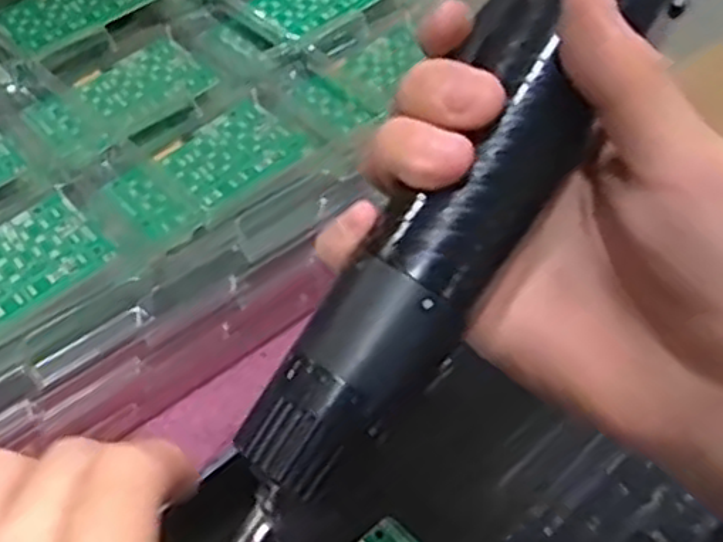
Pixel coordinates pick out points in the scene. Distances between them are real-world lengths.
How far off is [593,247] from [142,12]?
305 mm

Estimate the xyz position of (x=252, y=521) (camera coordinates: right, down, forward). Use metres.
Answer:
(-0.030, 0.065, 0.232)

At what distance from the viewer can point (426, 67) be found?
234 millimetres

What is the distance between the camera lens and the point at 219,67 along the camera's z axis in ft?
1.52

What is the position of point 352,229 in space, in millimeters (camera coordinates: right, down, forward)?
(-4, -12, 241)

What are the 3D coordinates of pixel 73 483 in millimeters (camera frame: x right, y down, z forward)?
(-66, 49, 195)

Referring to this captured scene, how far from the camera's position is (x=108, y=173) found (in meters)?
0.38

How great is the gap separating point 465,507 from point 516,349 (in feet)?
0.42

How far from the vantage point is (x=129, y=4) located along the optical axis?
0.46 m

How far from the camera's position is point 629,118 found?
22.4cm

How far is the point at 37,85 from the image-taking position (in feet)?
1.34

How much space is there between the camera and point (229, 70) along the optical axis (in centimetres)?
46.0

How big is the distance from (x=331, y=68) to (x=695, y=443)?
0.884 feet

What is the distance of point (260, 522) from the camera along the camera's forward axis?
0.757 feet

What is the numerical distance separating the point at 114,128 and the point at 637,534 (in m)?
0.28

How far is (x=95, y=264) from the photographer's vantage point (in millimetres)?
343

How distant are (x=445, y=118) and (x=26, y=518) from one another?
0.463 ft
